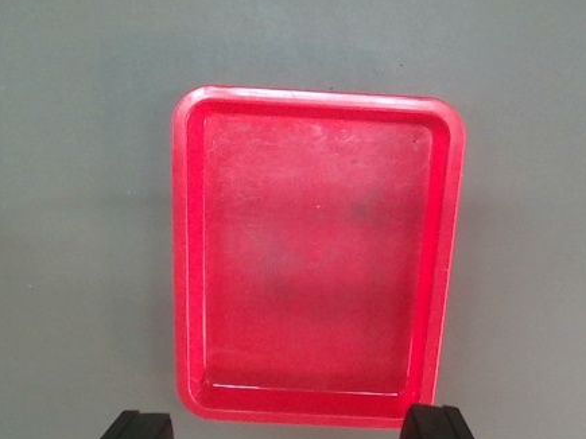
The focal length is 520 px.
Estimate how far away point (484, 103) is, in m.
0.486
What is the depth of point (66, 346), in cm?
55.3
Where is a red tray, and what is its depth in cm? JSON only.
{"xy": [315, 198], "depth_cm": 50.9}
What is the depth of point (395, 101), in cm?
46.6
